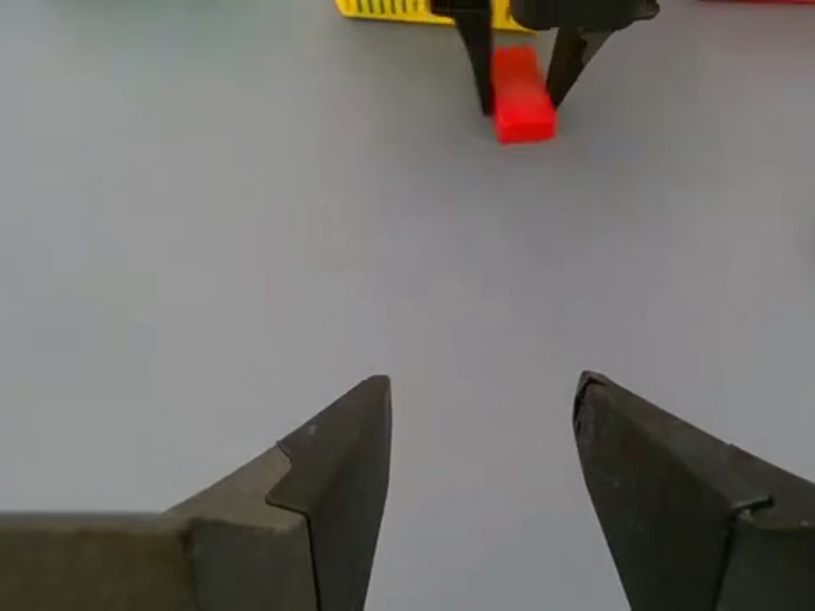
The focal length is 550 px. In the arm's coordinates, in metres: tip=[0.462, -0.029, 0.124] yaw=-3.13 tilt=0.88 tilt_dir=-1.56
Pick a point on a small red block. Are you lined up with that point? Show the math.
Small red block: at (522, 104)
Where the gripper would land, going straight down: (458, 518)
Error right in the picture: about 0.038 m
Error up in the picture: about 0.205 m
Picture right, in the arm's axes = (cos(yaw), sin(yaw)) = (cos(-3.13), sin(-3.13)) = (-1.000, -0.012)
Picture up, in the arm's axes = (-sin(yaw), cos(yaw)) = (0.012, -1.000)
Move = error right * picture right + error up * picture up = 0.038 * (-1.000, -0.012) + 0.205 * (0.012, -1.000) = (-0.036, -0.205) m
Goal = tip + move = (0.462, -0.029) + (-0.036, -0.205) = (0.426, -0.234) m
Distance to move = sqrt((-0.036)^2 + (-0.205)^2) = 0.208 m
Lined up (within 0.02 m)? 0.208 >= 0.02, so no
